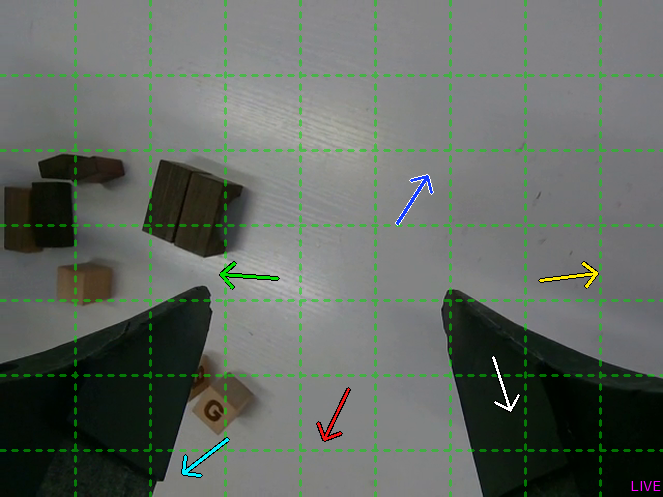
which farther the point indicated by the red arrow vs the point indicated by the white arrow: The point indicated by the red arrow
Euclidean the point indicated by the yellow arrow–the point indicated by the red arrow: 0.238 metres
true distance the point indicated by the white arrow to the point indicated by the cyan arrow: 0.376 metres
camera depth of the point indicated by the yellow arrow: 0.270 metres
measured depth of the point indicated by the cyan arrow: 0.370 metres
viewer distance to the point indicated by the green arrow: 0.341 metres
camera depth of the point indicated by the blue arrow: 0.291 metres
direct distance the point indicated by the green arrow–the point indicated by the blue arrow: 0.184 metres
